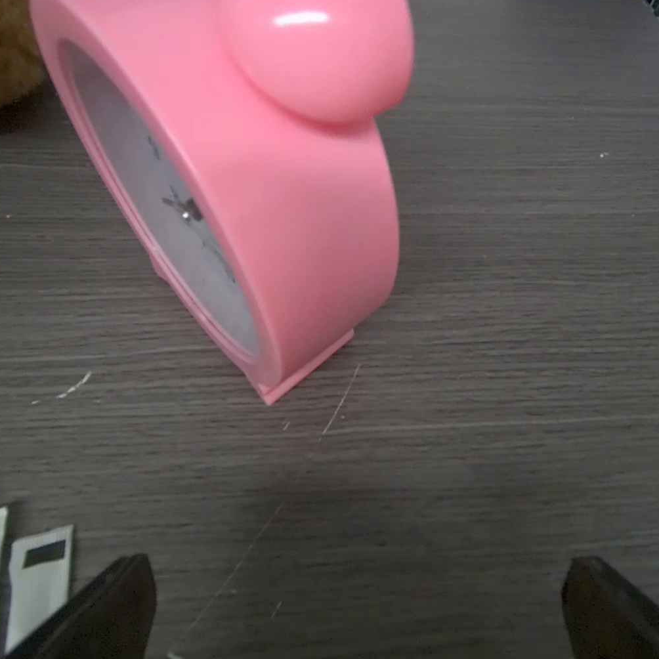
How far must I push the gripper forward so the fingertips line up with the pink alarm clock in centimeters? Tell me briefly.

Estimated 3.4 cm.

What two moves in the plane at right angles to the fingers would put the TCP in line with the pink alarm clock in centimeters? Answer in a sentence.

Shift it 2.9 cm to the left and 9.4 cm up.

